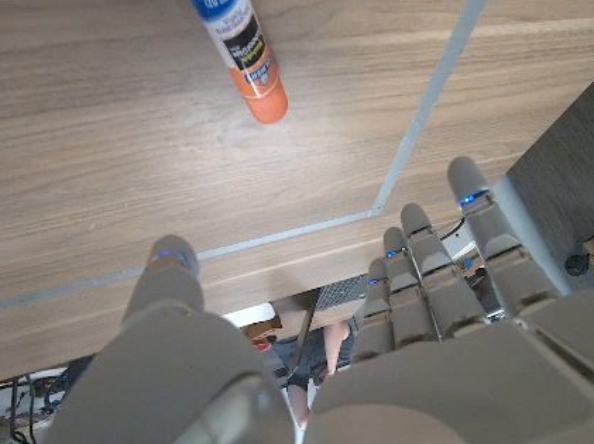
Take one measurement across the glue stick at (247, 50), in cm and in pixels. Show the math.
Actual size ≈ 2.4 cm
Opposite edges: (225, 62), (264, 42)
Size in the image = sqrt((264 - 225)^2 + (62 - 42)^2) = 44 px
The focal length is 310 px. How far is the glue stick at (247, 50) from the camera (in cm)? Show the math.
Depth = focal length * actual size / size in the image = 310 * 2.4 / 44 = 16.9 cm
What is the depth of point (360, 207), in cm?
43.3
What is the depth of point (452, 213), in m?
0.568
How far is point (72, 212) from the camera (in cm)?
26.8
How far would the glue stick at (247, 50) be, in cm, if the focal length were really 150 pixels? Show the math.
Depth = focal length * actual size / size in the image = 150 * 2.4 / 44 = 8.2 cm
